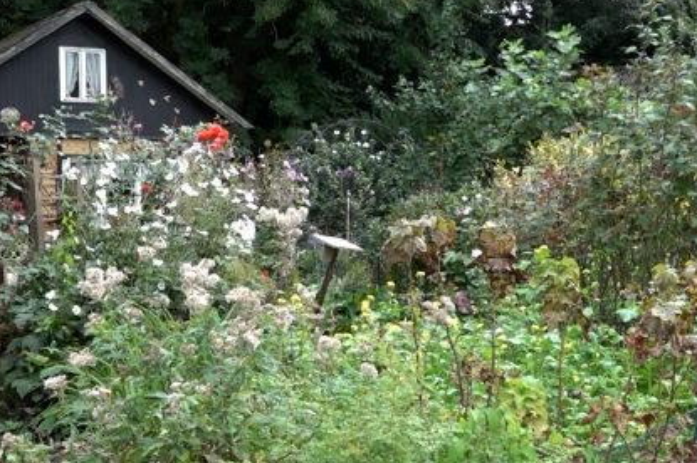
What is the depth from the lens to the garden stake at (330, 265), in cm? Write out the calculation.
Edge pixels: (318, 232), (318, 312)
True span parallel to the image plane ≈ 37.0 cm
Span in pixels = 312 - 232 = 80 px
Focal length ≈ 1090 px
Depth = focal length * true span / span in pixels = 1090 * 37.0 / 80 = 504.1 cm
